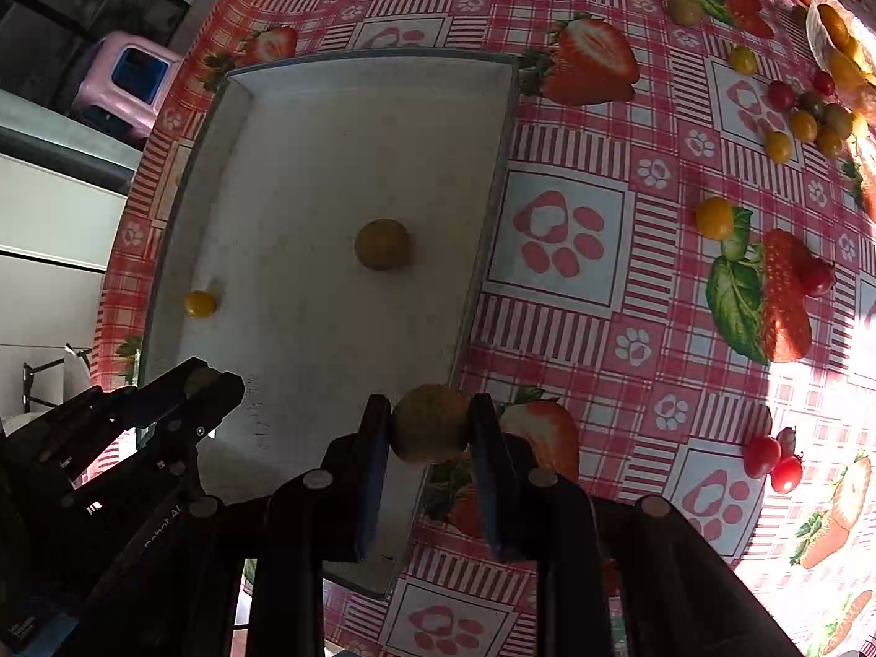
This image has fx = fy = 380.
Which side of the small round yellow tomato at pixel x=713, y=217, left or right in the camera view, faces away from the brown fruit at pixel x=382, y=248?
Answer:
Right.
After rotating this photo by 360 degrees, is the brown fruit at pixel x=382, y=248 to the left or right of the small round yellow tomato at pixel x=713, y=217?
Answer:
Left.
